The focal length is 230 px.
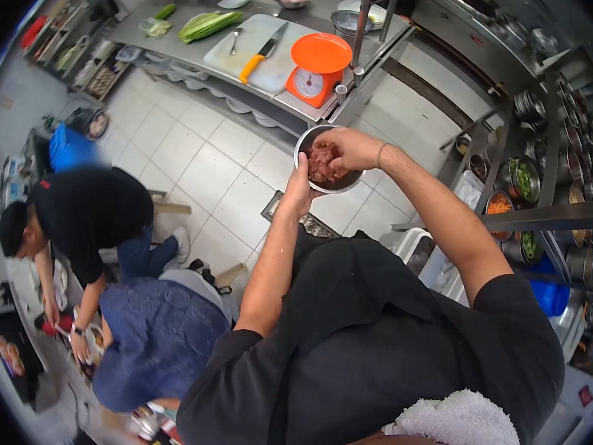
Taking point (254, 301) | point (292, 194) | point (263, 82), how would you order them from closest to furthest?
point (254, 301) → point (292, 194) → point (263, 82)

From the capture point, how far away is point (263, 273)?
0.45 meters

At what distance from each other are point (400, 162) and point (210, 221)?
1397 mm

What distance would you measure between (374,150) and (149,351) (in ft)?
2.35

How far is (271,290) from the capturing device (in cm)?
43.1

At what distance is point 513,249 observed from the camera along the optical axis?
575 mm

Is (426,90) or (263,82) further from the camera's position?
(426,90)

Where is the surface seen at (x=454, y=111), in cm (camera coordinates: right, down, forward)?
(136.0, -97.6, 145.7)

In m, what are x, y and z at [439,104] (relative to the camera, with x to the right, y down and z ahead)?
(1.199, -1.009, 1.460)

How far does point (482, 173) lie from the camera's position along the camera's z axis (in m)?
0.85

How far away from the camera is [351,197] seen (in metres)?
1.43

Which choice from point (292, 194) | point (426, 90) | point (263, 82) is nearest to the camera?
point (292, 194)

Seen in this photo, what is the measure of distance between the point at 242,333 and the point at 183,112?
6.039 feet

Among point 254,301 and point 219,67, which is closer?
point 254,301

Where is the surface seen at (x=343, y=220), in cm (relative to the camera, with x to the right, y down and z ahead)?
(30.4, -1.3, 145.6)

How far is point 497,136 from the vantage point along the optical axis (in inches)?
32.01

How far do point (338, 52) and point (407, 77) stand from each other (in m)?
1.50

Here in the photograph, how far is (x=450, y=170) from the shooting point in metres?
1.13

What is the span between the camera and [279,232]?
47.0 centimetres

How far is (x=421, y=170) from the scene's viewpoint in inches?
12.89

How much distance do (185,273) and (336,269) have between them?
77.3 centimetres

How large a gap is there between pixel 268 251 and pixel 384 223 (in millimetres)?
1178
